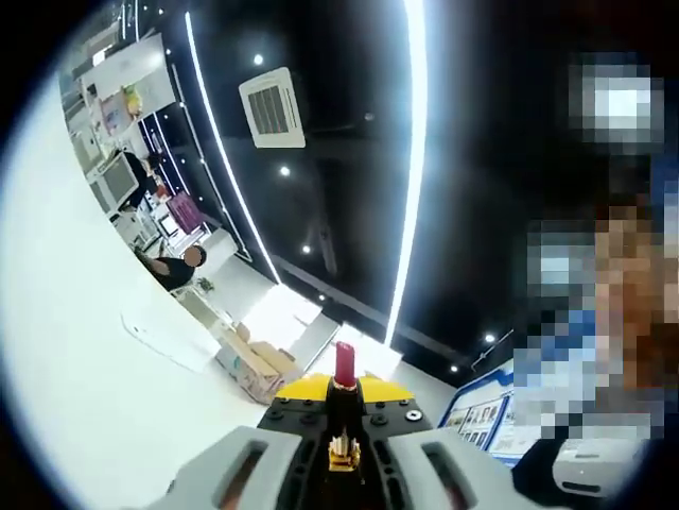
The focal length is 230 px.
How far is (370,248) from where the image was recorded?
3.26 m

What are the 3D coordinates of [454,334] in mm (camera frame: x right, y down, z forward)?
(1946, 1131, 3456)

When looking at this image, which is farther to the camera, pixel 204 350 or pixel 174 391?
pixel 204 350

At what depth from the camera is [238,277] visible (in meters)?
6.64

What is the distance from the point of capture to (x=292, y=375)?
739 millimetres

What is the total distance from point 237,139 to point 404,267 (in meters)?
3.38

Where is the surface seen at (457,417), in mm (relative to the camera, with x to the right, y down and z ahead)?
(2243, 2887, 3255)

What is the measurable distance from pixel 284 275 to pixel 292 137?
4.32 m

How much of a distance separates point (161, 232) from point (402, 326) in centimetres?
435.2

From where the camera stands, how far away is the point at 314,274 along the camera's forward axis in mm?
4787

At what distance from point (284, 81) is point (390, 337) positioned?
457.1 centimetres

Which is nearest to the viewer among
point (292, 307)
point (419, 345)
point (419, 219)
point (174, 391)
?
point (174, 391)

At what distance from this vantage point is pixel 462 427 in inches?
108.48

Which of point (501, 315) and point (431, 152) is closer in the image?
point (431, 152)

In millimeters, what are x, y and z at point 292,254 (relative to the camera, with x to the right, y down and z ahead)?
(-1106, -321, 4771)

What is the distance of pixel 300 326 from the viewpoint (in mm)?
5859

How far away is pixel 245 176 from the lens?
3.72m

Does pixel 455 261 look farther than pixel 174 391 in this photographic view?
Yes

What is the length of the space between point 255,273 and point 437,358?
5792 mm

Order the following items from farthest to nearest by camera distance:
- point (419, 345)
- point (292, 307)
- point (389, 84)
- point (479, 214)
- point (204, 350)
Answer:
point (292, 307) > point (419, 345) > point (479, 214) > point (389, 84) > point (204, 350)

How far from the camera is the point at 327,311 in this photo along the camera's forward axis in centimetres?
603.4

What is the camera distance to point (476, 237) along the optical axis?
218.0 cm

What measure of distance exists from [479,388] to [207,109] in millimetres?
7066
